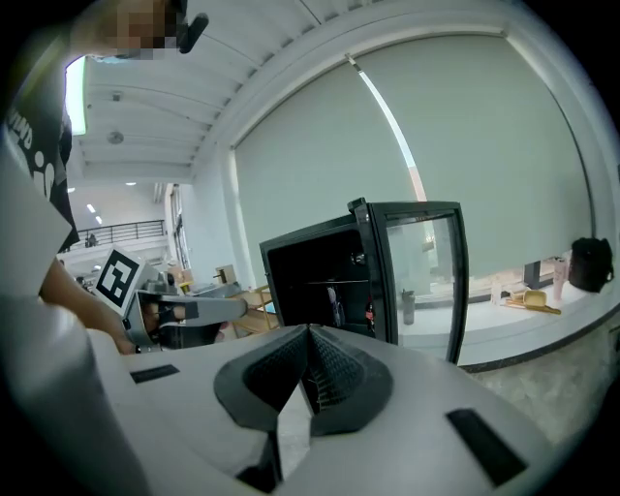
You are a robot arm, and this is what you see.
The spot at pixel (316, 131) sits 1.0 m from the camera.
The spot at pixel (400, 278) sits 0.3 m from the camera.
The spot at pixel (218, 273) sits 1.6 m from the camera.
